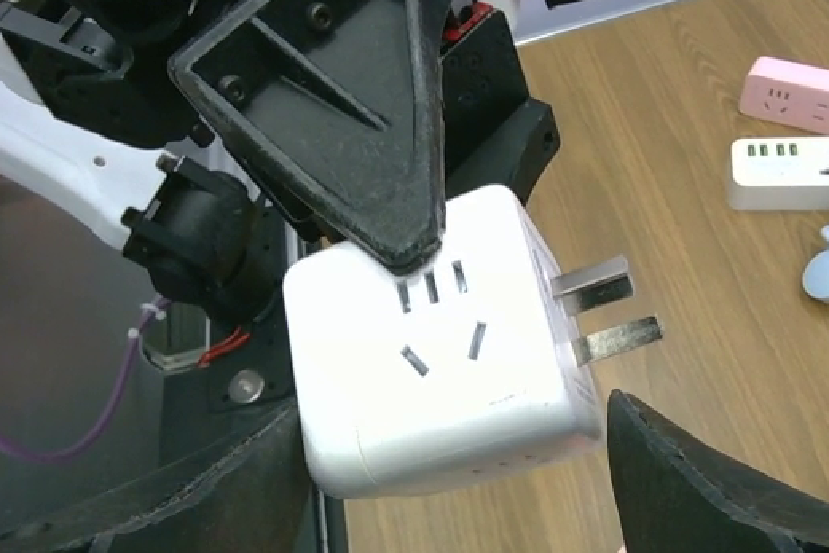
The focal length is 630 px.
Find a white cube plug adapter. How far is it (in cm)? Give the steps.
Position in the image: (442, 378)
Opposite edges: (297, 391), (632, 291)
Size in the image = sqrt((632 - 297)^2 + (391 - 291)^2) = 350 px
Real size ≈ 7.7 cm
Depth = focal length * real size / size in the image = 630 * 7.7 / 350 = 13.9 cm
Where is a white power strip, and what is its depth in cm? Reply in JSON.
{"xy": [778, 172], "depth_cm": 48.3}
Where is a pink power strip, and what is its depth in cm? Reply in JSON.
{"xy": [810, 99], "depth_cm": 50.7}
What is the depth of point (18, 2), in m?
0.259
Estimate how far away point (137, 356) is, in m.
0.548
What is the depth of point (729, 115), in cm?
55.7
